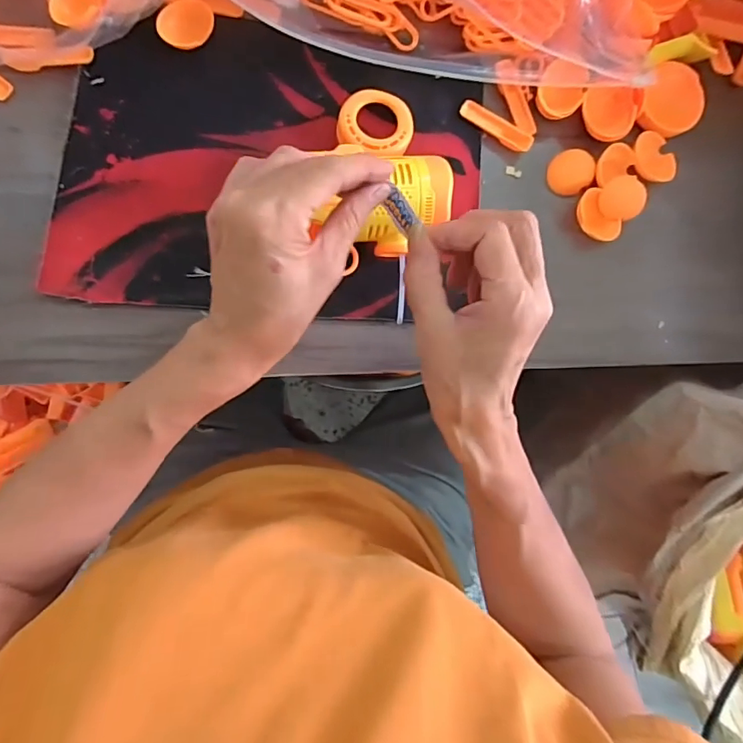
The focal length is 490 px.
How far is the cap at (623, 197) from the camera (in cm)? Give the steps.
Edges: (598, 198), (647, 197)
Real size ≈ 3.9 cm
Size in pixels = sqrt((647 - 598)^2 + (198 - 197)^2) = 49 px
Distance from the camera = focal length * real size / size in pixels = 490 * 3.9 / 49 = 39.0 cm
